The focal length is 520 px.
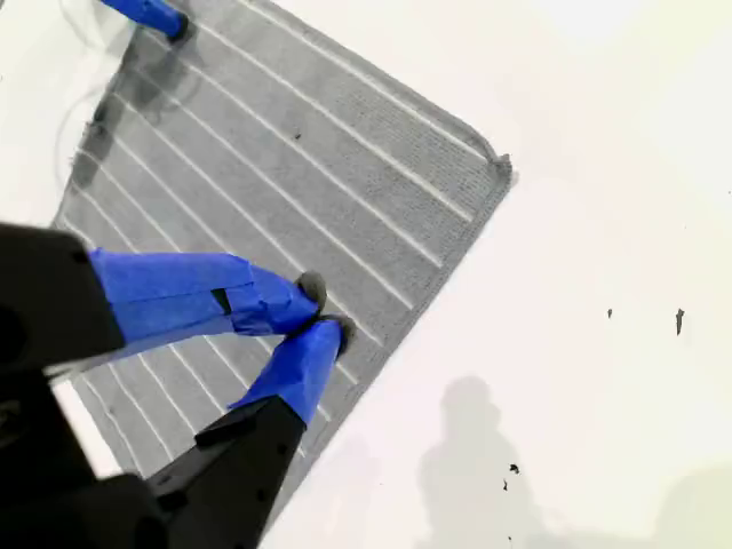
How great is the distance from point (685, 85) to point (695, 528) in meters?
0.165

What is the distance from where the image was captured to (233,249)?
0.328 metres

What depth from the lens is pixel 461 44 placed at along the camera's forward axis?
25.6 centimetres

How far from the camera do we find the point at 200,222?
34.8 centimetres

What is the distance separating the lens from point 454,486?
236 mm

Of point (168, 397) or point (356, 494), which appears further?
point (168, 397)

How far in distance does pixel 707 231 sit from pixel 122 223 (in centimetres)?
37.6

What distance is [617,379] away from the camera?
0.204 metres

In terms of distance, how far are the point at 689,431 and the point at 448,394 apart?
0.312 feet

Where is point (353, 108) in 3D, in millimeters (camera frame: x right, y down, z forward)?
(-9, -92, 287)

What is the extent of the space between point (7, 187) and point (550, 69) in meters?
0.518

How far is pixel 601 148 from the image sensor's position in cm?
21.4

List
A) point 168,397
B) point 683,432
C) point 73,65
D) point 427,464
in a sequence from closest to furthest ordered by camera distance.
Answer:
point 683,432
point 427,464
point 168,397
point 73,65

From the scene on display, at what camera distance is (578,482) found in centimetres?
20.9

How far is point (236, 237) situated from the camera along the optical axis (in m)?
0.328

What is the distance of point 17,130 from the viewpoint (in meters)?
0.506

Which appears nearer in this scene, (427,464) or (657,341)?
(657,341)

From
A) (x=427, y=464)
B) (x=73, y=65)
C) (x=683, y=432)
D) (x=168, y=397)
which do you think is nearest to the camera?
(x=683, y=432)

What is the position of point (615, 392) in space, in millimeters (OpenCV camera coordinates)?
(96, 46, 204)

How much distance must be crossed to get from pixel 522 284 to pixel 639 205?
55mm

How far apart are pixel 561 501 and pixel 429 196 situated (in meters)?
0.147

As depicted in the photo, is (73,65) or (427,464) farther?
(73,65)

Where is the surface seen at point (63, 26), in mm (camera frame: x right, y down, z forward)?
(-280, -226, 472)
